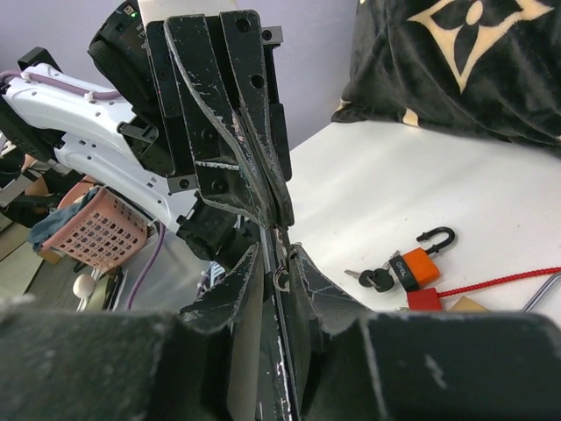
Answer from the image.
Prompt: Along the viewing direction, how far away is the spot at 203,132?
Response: 18.9cm

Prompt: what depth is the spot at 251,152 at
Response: 15.2cm

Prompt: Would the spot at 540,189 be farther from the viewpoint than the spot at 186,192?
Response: nope

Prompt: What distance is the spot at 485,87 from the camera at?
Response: 38.4cm

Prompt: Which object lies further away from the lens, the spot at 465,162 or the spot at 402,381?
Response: the spot at 465,162

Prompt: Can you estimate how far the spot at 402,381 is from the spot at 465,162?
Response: 50.2cm

